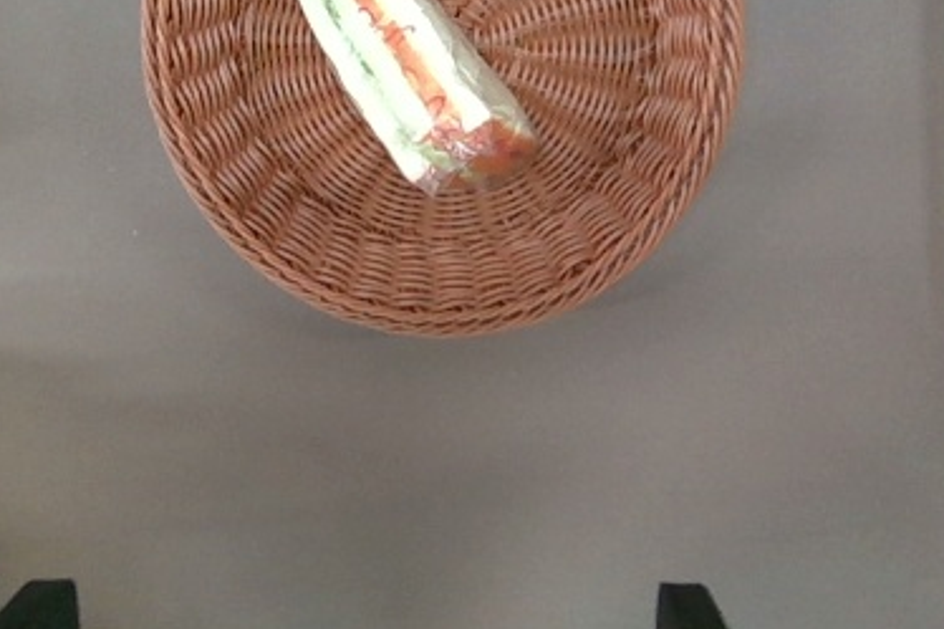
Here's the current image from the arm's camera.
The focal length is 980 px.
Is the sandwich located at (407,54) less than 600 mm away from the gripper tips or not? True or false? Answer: true
